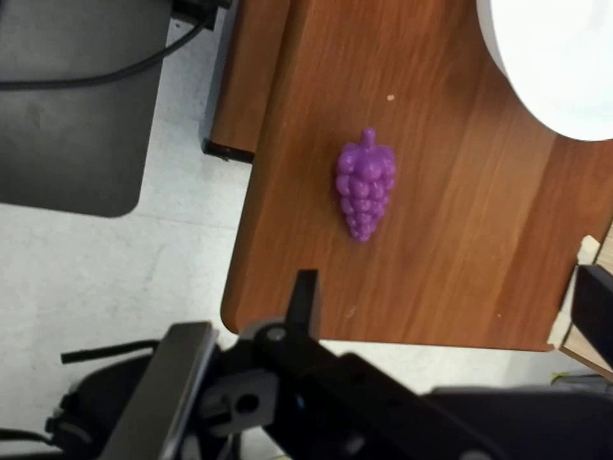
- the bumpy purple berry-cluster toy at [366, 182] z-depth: 31.0 centimetres
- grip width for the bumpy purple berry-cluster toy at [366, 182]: 4.0 centimetres
